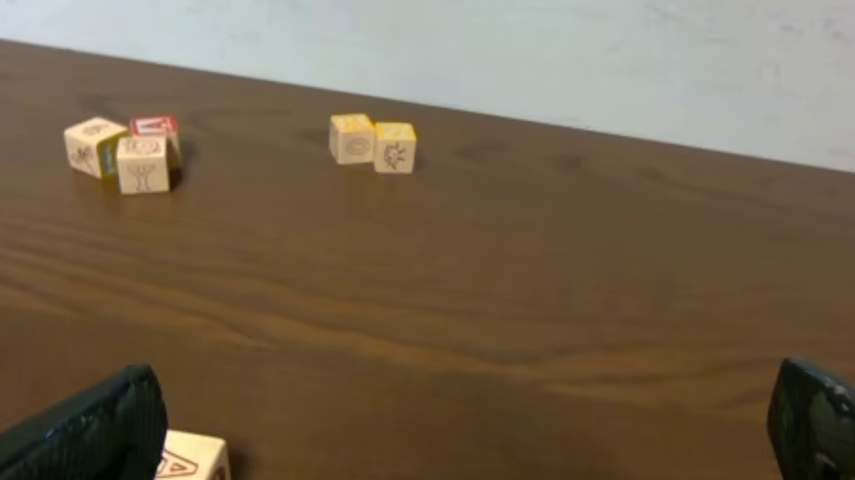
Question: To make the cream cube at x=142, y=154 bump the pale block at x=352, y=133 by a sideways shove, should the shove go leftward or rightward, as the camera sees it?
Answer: Rightward.

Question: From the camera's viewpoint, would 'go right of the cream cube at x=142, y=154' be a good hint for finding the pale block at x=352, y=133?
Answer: Yes.

